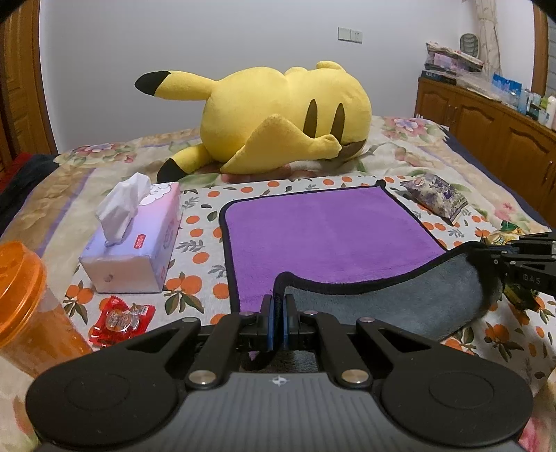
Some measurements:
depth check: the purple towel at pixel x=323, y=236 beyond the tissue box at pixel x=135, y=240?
yes
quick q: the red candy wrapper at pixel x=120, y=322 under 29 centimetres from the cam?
yes
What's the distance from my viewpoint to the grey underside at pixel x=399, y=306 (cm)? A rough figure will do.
21 centimetres
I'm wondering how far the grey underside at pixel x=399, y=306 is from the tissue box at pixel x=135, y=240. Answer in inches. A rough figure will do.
10 inches
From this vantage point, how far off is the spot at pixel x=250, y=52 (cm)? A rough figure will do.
117 centimetres
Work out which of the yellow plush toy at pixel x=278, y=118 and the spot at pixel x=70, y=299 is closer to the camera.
the spot at pixel x=70, y=299
